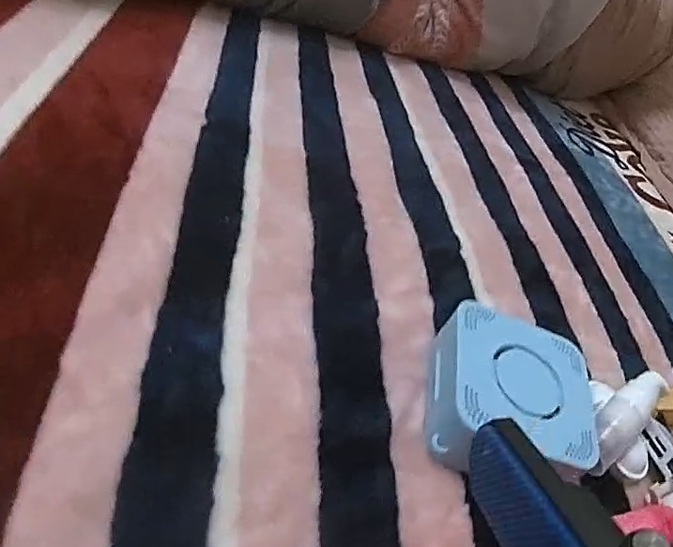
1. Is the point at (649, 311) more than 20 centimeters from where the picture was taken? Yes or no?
Yes.
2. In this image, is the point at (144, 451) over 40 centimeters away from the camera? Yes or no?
No.
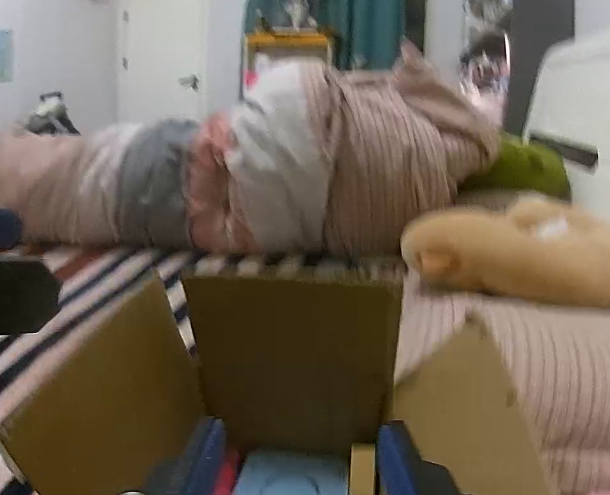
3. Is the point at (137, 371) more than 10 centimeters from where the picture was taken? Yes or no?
Yes.
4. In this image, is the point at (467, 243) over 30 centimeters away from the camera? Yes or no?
Yes.
